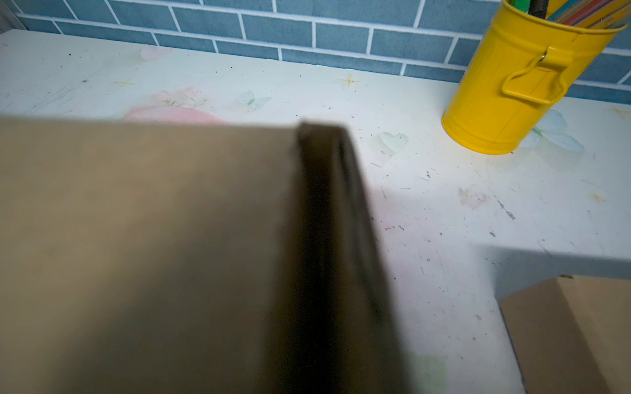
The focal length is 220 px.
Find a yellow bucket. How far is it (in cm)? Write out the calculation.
Position in the image: (533, 54)
Endpoints: (485, 34), (558, 99)
Apparent size = √((558 − 485)² + (99 − 34)²) = 98 px
Real size ≈ 8.7 cm
Distance from the camera = focal length × real size ÷ apparent size = 220 × 8.7 ÷ 98 = 19.5 cm
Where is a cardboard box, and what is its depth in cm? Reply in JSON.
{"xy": [568, 317], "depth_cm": 11.9}
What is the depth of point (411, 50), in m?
0.358
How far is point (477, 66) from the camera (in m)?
0.229
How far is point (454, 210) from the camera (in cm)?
21.7
